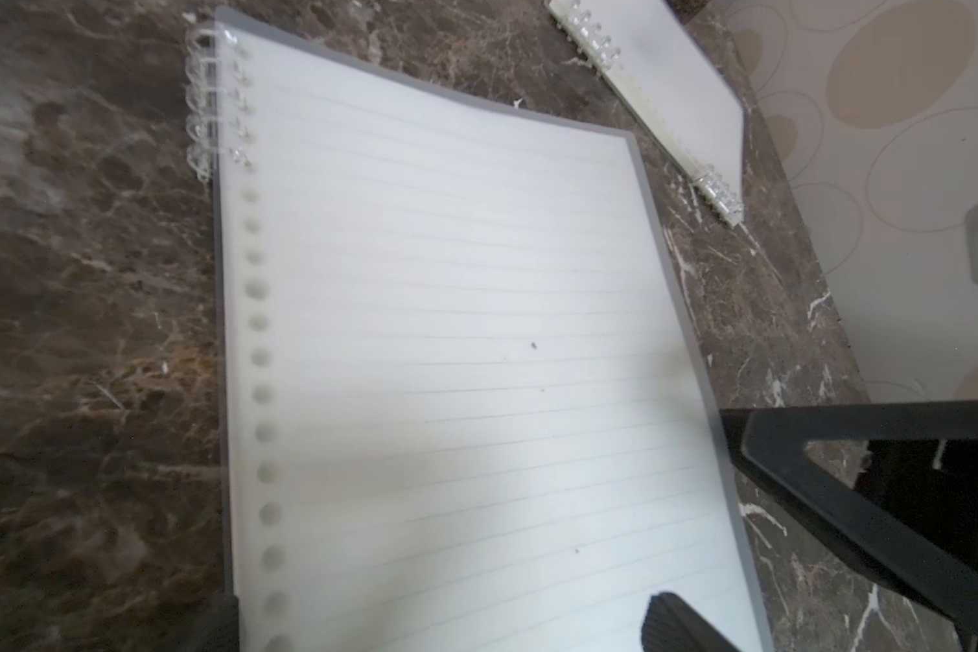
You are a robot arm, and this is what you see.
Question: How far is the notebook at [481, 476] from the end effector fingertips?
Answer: 57 millimeters

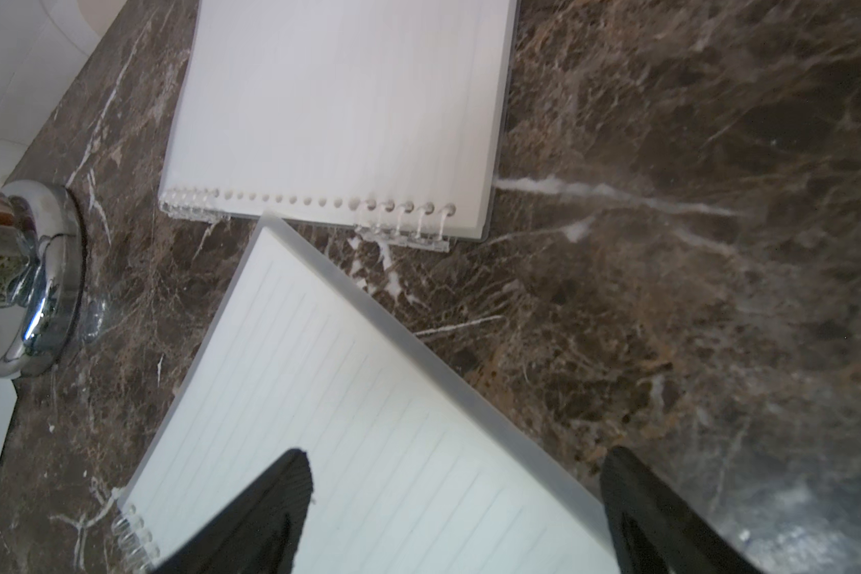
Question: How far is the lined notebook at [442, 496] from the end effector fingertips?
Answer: 48 millimeters

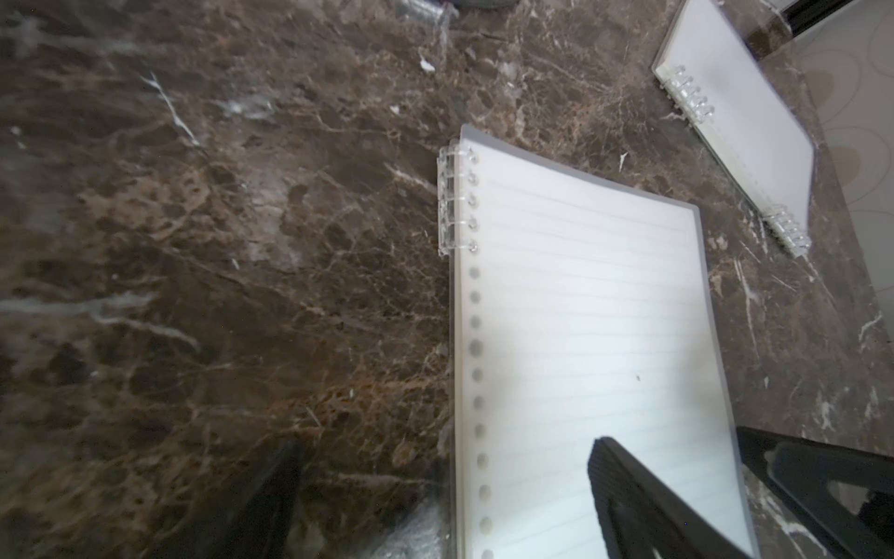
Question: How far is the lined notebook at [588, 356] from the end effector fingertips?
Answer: 91 millimeters

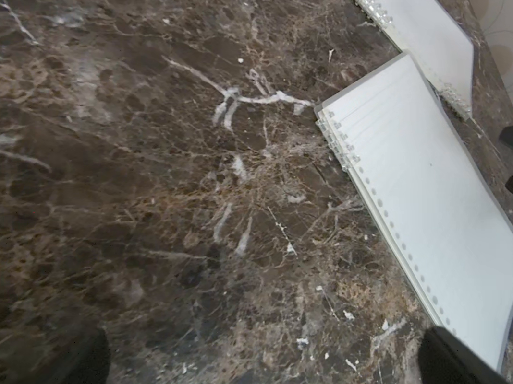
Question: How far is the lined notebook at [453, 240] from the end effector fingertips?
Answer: 275 millimeters

